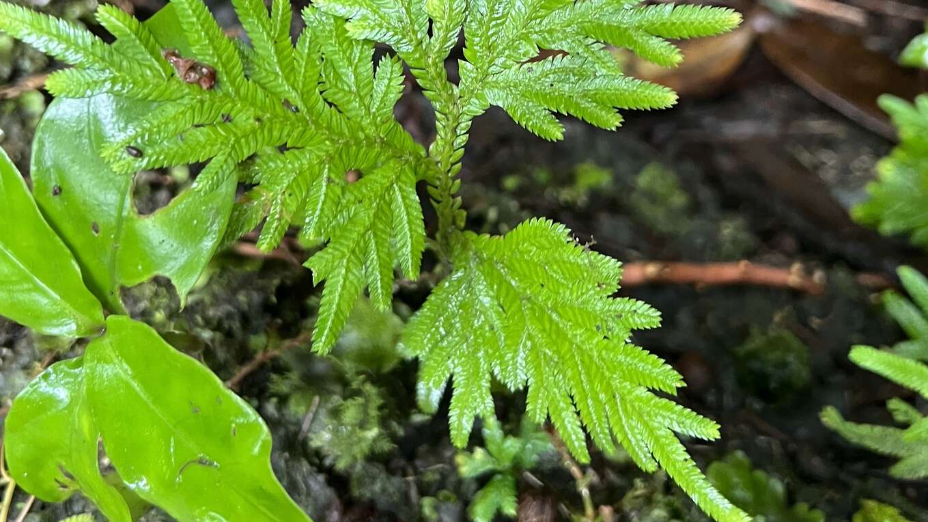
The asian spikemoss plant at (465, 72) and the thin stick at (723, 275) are 10.0 cm apart.
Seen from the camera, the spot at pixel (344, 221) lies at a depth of 15.2 cm.
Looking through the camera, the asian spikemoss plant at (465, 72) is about 15.5 cm away.
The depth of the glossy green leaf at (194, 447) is 14.7 cm.
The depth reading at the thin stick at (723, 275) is 22.6 cm.
